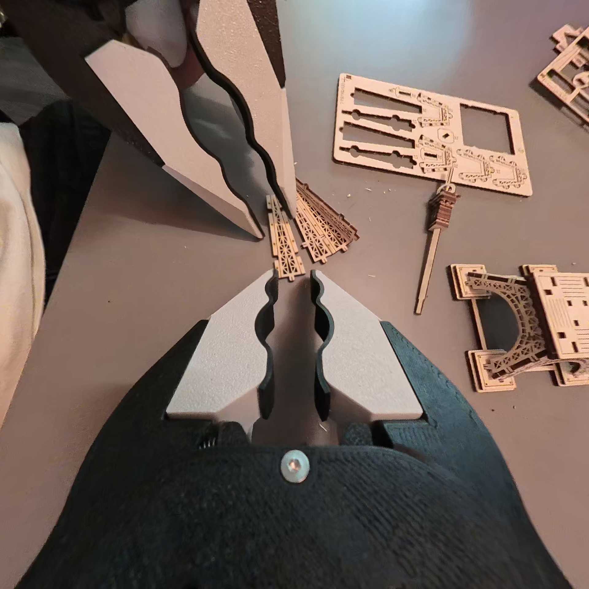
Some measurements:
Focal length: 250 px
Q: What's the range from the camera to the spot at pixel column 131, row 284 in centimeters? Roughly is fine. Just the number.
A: 15
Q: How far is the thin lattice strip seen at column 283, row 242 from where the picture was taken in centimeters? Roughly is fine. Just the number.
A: 16
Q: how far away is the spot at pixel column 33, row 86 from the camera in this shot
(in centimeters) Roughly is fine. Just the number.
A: 101
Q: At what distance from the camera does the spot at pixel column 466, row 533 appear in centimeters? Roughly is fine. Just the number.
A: 4
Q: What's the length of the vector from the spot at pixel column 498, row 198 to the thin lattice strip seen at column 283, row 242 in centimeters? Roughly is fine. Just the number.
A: 18
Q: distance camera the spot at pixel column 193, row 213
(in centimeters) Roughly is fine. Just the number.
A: 16
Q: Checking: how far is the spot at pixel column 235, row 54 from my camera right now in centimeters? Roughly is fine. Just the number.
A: 11
